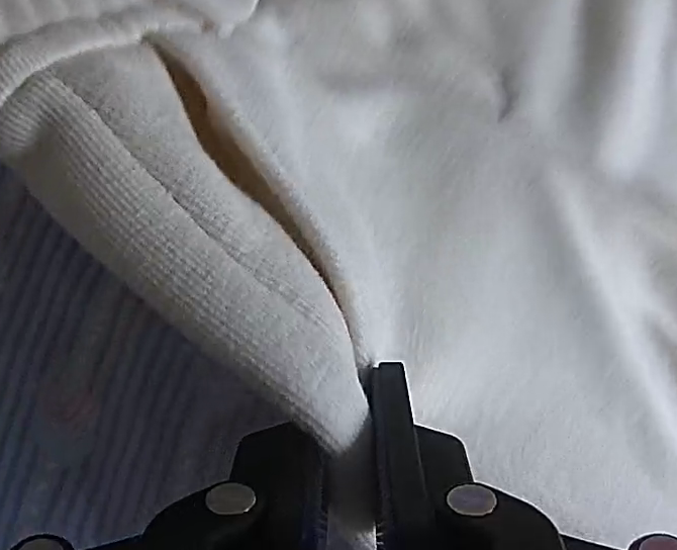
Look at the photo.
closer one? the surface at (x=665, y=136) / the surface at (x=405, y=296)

The surface at (x=405, y=296)

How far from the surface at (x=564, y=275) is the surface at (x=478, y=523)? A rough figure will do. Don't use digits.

One hundred fifty-six millimetres

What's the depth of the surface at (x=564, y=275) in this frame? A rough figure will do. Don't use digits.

Two hundred fourteen millimetres

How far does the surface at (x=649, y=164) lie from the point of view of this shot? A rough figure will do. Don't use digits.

Two hundred forty-nine millimetres

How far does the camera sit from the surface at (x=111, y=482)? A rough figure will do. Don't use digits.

One hundred ninety-nine millimetres

